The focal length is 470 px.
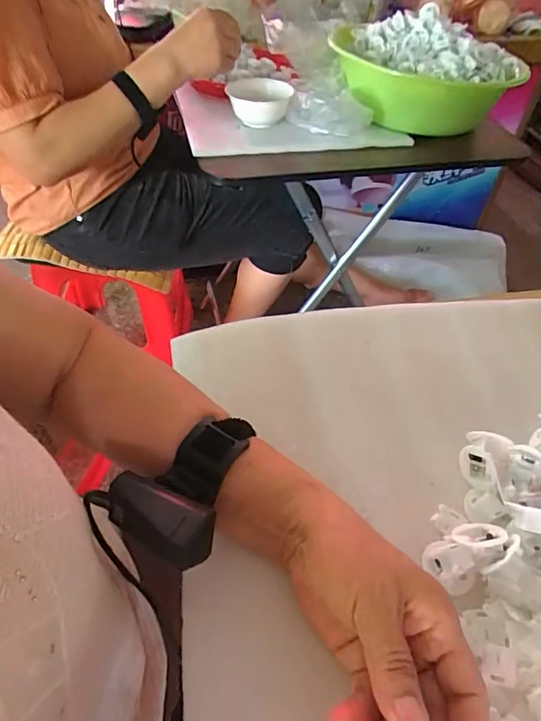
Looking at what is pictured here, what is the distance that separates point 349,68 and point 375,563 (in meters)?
0.822

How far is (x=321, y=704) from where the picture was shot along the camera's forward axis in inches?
10.49

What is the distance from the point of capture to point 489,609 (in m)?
0.286

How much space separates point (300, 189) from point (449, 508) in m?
0.742

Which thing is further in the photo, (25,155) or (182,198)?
(182,198)

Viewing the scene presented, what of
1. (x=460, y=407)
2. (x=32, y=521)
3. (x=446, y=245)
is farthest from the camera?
(x=446, y=245)

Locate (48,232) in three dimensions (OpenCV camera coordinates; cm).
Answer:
(-39.6, -22.9, 83.7)

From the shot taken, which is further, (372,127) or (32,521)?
(372,127)

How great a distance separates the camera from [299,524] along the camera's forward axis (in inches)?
10.86

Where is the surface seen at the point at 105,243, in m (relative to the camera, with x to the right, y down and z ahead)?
(-0.299, -0.213, 0.850)

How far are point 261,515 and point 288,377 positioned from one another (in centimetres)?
15.4

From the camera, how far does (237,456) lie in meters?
0.300

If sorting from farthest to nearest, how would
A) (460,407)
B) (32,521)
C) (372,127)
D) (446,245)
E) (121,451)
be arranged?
(446,245), (372,127), (460,407), (121,451), (32,521)

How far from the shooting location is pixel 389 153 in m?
0.817

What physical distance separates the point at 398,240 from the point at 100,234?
3.390 feet

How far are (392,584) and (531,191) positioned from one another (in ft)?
6.898

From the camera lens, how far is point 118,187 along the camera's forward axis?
2.688 feet

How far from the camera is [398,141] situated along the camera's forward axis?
2.622 ft

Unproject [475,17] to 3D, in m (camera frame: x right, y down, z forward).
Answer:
(0.519, -0.872, 1.191)

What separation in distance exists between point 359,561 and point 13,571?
16.4 centimetres

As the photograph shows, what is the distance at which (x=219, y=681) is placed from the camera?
268 millimetres

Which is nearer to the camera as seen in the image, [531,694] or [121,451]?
[531,694]

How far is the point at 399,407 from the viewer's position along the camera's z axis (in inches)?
15.61
